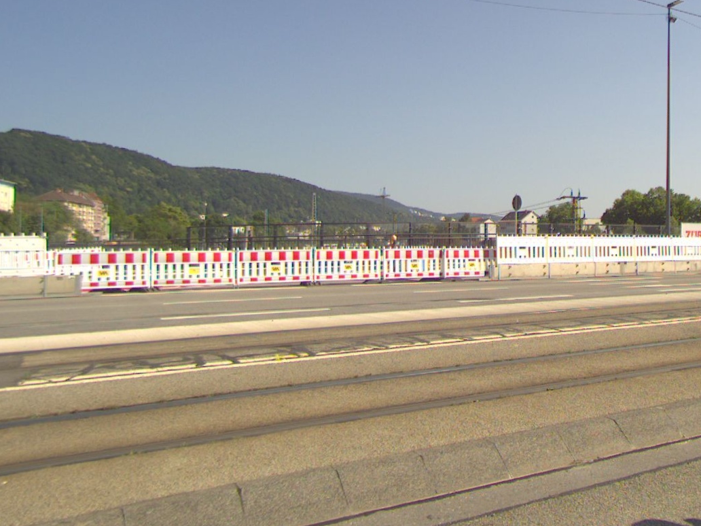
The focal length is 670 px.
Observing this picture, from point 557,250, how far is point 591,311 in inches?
542

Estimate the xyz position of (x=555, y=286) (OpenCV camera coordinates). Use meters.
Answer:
(5.30, 0.61, 16.75)

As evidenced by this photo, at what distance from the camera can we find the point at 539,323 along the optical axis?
29.2 feet

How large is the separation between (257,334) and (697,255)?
23381 mm

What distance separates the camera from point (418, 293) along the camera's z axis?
613 inches

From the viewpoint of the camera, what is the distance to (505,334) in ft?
25.8

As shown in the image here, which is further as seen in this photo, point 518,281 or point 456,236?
point 456,236

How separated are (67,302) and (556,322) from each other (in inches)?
416

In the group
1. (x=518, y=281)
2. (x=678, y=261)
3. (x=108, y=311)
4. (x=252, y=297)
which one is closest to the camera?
(x=108, y=311)

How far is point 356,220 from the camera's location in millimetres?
30002

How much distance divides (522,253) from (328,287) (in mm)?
8307

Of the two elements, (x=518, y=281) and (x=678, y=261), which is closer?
(x=518, y=281)

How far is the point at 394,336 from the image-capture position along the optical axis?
812 cm

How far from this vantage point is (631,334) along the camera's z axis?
25.2 feet

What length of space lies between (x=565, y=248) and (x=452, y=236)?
17.2 metres

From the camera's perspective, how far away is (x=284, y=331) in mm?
8679

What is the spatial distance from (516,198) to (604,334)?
1922 cm

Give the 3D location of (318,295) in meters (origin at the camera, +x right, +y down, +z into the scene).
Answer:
(-0.66, 0.70, 15.57)

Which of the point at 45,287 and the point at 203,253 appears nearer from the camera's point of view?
the point at 45,287

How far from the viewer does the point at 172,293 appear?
1661cm

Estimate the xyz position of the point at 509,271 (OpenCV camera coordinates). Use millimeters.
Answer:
(5445, 301, 22316)

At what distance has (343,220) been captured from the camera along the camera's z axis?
2982cm

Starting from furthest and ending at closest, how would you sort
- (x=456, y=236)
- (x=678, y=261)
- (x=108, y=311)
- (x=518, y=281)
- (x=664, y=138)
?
1. (x=456, y=236)
2. (x=664, y=138)
3. (x=678, y=261)
4. (x=518, y=281)
5. (x=108, y=311)
